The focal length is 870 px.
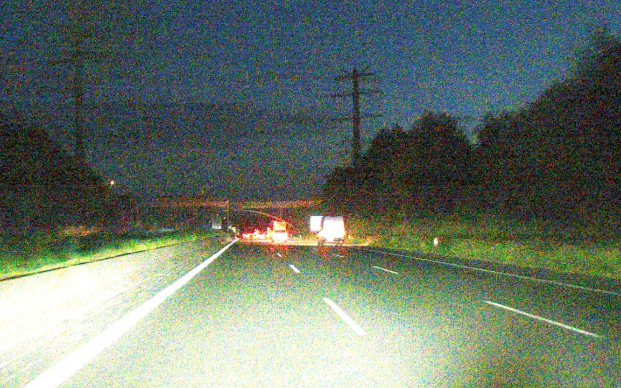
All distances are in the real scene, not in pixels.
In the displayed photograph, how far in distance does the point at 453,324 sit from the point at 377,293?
23.2 feet

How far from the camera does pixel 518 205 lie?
2417 inches

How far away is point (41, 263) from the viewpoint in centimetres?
1376

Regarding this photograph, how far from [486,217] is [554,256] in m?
27.4

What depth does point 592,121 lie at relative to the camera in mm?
53307

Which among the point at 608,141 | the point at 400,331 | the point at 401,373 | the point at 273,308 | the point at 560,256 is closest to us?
the point at 401,373

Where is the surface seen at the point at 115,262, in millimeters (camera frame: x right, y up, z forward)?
(-4619, -1547, 20377)

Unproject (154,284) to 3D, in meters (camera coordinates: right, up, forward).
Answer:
(-4.34, -2.42, 24.01)

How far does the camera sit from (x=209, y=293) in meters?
20.8

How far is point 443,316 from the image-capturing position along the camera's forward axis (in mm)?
15708

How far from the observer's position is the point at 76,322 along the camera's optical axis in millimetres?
14361

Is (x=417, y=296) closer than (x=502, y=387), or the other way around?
(x=502, y=387)

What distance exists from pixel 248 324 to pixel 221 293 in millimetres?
6743

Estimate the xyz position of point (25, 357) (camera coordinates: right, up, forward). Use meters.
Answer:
(-3.45, -1.89, 10.33)

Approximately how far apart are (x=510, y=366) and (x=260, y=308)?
7.77 m

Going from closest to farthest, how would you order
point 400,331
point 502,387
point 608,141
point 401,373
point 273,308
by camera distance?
point 502,387 → point 401,373 → point 400,331 → point 273,308 → point 608,141

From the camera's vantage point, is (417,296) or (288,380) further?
(417,296)

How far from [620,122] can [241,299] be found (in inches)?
1404

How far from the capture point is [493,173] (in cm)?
6059

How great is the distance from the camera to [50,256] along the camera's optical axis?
46.7ft

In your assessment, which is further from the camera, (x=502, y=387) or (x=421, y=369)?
(x=421, y=369)

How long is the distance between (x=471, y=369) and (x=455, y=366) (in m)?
0.29

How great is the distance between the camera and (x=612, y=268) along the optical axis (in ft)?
98.7
